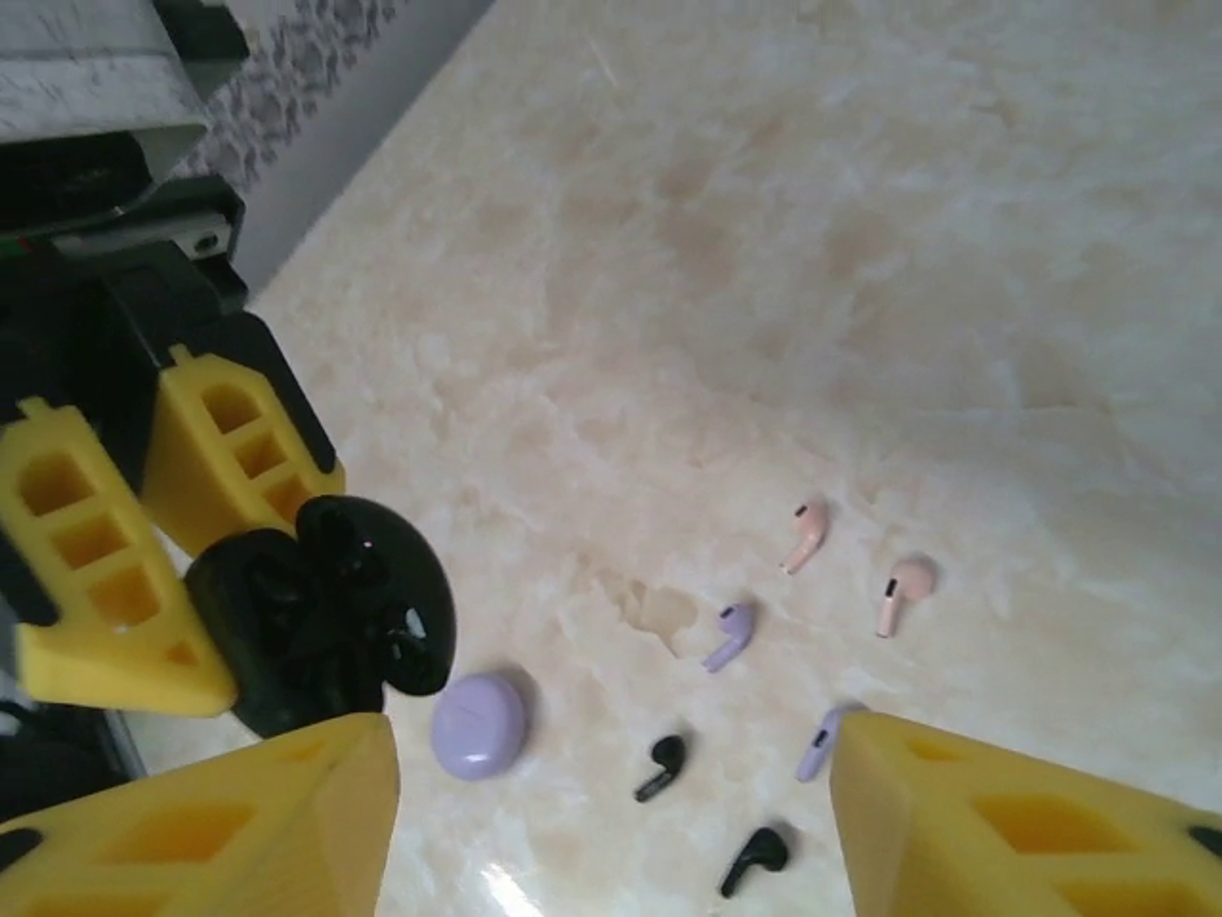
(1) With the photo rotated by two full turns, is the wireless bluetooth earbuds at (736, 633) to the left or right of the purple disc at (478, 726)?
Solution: right
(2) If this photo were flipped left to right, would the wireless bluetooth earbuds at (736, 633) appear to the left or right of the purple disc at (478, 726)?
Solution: left
